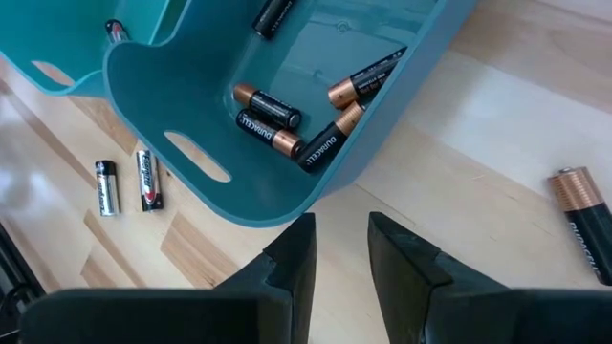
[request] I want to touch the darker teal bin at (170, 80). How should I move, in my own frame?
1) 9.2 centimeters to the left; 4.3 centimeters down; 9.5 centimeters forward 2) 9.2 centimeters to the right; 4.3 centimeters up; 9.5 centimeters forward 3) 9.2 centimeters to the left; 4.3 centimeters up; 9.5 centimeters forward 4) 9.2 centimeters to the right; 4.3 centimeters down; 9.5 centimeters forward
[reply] 3
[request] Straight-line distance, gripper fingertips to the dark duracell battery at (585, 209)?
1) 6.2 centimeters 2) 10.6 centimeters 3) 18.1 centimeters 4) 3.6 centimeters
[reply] 2
